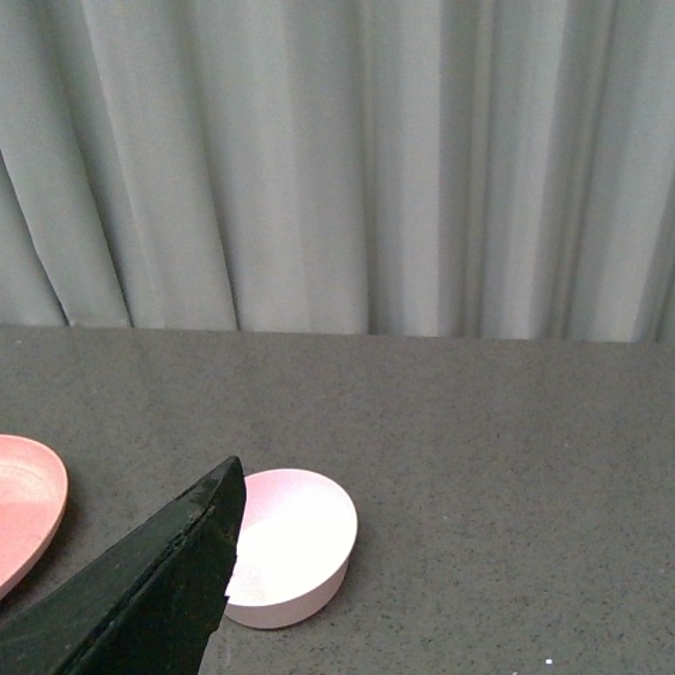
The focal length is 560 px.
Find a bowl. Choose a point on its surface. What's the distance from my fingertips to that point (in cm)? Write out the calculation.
Where the fingertips would meet: pixel (462, 471), depth ≈ 10.0 cm
Bowl: pixel (298, 544), depth ≈ 44.4 cm
Ahead = object depth - fingertip depth = 44.4 - 10.0 = 34.4 cm
Right of the fingertips ≈ -10.3 cm
Down from the fingertips ≈ 13.6 cm
Straight-line distance = √(ahead² + right² + down²) = √(34.4² + (-10.3)² + 13.6²) = 38.4 cm
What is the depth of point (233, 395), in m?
0.626
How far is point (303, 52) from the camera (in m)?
0.566
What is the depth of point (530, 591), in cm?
41.1
